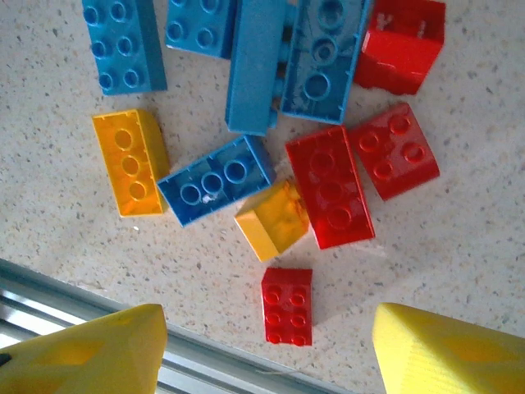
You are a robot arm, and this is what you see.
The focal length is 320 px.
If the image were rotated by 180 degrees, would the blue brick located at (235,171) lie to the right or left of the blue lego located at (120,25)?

Left

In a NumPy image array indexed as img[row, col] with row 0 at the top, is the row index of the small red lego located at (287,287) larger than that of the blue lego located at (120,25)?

Yes

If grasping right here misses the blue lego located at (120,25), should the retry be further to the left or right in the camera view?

Left

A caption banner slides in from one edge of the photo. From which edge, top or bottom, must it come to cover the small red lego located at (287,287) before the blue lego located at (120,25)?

Bottom

